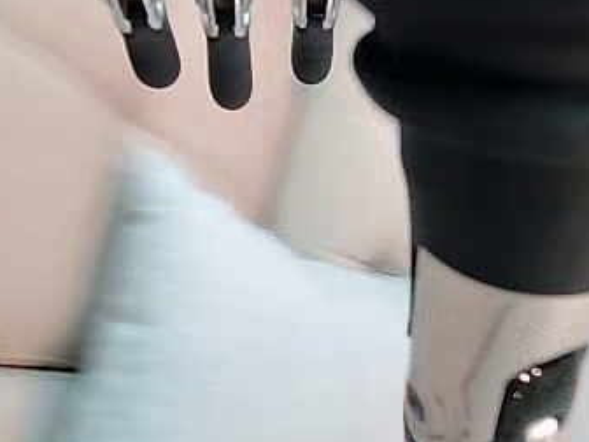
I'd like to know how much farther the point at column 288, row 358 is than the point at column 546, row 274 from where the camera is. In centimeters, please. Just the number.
33.0
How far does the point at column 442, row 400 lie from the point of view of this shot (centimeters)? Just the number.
10.1
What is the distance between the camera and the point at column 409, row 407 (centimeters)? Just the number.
11.4
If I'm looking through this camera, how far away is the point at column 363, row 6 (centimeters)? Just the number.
6.2
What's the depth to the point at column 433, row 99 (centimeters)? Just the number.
6.1
